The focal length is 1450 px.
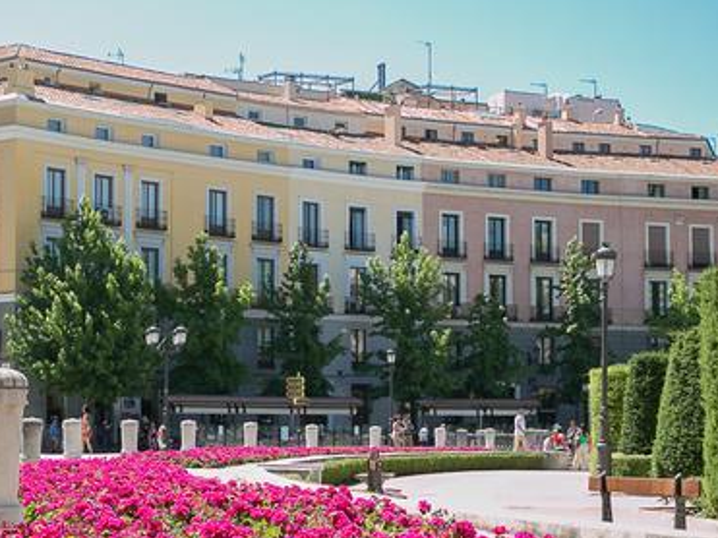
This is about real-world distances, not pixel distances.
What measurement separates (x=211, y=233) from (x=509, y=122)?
2300 centimetres

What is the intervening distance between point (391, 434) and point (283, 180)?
49.4ft

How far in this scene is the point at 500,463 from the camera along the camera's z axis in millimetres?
40756

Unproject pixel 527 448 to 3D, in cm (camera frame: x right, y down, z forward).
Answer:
(591, 642, 5304)

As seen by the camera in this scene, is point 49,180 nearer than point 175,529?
No

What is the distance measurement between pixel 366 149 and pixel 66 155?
17.4m

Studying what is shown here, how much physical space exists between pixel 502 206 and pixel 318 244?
36.3 ft

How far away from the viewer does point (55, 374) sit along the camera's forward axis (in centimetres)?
5261

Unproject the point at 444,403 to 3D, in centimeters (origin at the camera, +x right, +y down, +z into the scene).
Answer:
(374, 607, 6637)

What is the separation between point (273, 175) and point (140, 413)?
1457cm

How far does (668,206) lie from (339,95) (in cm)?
1826

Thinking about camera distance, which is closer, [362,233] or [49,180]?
[49,180]

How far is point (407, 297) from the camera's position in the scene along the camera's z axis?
216ft

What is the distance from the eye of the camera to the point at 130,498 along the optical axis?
1288 cm

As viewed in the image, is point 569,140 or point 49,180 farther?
point 569,140

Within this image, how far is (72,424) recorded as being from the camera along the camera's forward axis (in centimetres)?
3678

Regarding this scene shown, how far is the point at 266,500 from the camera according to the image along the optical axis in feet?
42.9

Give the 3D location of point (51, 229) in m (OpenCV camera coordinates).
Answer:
(-12.40, -1.64, 57.87)

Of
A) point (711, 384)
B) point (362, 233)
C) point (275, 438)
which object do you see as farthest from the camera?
point (362, 233)

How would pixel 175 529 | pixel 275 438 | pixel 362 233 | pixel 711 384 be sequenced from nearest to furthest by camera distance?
pixel 175 529, pixel 711 384, pixel 275 438, pixel 362 233

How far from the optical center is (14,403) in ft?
39.3

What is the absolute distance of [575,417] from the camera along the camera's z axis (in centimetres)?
7178

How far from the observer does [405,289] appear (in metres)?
65.9
